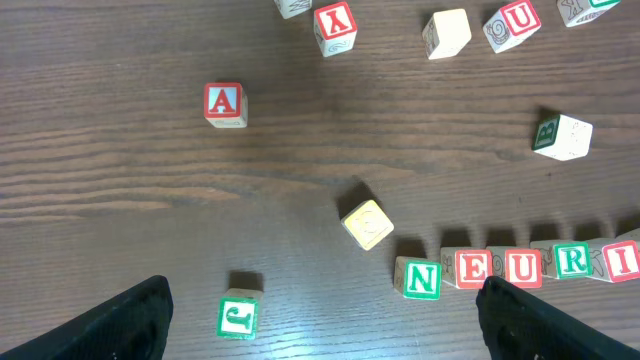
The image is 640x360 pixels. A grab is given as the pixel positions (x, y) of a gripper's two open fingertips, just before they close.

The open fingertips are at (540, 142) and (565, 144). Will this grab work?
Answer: No

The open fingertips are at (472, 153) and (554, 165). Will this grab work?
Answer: No

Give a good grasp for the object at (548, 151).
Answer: [[512, 138], [593, 146]]

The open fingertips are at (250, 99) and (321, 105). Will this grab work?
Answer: No

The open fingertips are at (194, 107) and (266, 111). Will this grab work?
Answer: Yes

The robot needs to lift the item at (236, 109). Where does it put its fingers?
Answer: [[200, 110], [259, 110]]

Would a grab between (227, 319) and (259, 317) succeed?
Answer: No

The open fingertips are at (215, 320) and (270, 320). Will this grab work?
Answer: Yes

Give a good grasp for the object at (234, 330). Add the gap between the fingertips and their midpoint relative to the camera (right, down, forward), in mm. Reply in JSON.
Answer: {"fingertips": [[212, 308], [274, 311]], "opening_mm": 52, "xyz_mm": [-66, 108, 270]}

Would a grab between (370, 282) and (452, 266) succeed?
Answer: No

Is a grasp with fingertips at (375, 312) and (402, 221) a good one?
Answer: No

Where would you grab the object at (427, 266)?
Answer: [[404, 313], [420, 237]]

